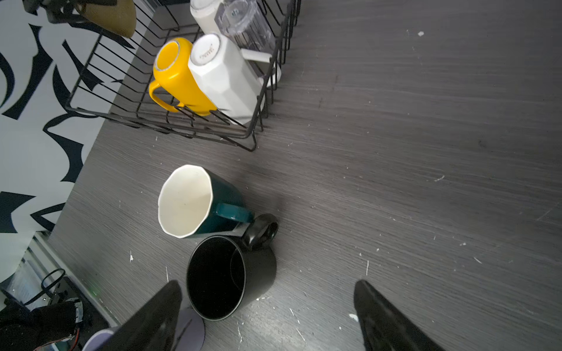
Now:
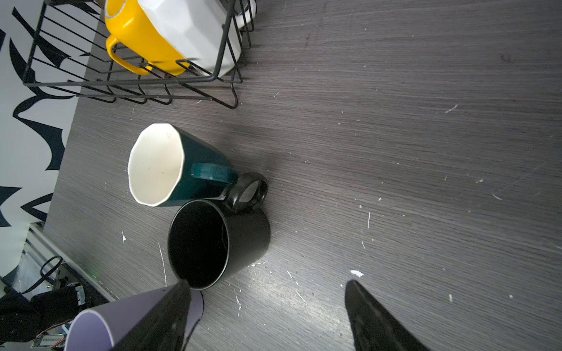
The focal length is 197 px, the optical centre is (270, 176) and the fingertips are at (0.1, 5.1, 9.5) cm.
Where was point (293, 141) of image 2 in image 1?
[302, 187]
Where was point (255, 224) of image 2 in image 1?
[266, 261]
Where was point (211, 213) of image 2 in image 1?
[226, 248]
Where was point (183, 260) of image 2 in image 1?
[200, 292]
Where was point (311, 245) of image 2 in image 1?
[313, 285]
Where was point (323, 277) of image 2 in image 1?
[323, 318]
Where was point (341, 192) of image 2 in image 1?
[343, 238]
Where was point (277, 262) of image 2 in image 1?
[281, 299]
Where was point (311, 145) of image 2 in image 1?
[319, 193]
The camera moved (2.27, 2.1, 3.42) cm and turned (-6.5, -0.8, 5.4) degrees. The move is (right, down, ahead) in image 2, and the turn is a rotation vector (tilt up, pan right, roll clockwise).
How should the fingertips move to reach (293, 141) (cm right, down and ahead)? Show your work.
Match in image 1: (302, 187)
Lens distortion: small, but non-square pixels can throw off triangulation
Estimated depth ~ 26.9 cm
Right of the camera ~ 3.1 cm
Down from the camera ~ -4.6 cm
Offset = (right, down, depth) - fingertips = (3.1, -4.6, 26.9) - (0.1, 5.1, 9.5) = (3.0, -9.7, 17.4) cm
Would closing now pinch that exact spot? no
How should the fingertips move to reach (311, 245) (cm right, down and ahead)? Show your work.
Match in image 1: (313, 285)
Lens distortion: small
Corrected for the turn = (313, 285) rotated by (6.5, 0.8, -5.4) degrees = (322, 253)
Shift in x = 322 - 311 = 11 px
Pixels from centre = 322 - 270 = 52 px
Depth = (focal length * move right - pixels from centre * move ahead) / shift = (197 * 2.27 - 52 * 3.42) / 11 = (447.19 - 177.84) / 11 = 269.35 / 11 = 24.5 cm
Right of the camera ~ 5.0 cm
Down from the camera ~ 7.9 cm
Offset = (right, down, depth) - fingertips = (5.0, 7.9, 24.5) - (0.1, 5.1, 9.5) = (4.9, 2.8, 15.0) cm
Would closing now pinch that exact spot? no
